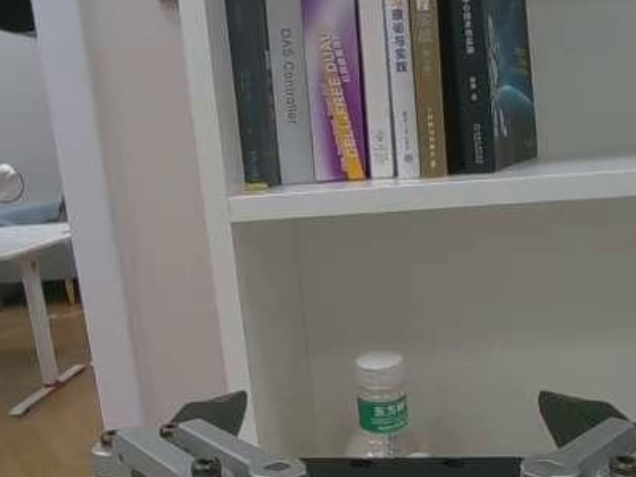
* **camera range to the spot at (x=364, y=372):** 0.46 meters.
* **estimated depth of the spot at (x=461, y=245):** 0.67 meters.
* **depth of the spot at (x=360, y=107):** 0.49 meters.
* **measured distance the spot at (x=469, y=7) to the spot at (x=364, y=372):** 0.28 meters.
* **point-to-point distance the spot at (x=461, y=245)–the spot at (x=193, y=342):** 0.33 meters.
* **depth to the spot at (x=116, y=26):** 0.69 meters.
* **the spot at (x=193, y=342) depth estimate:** 0.75 meters.
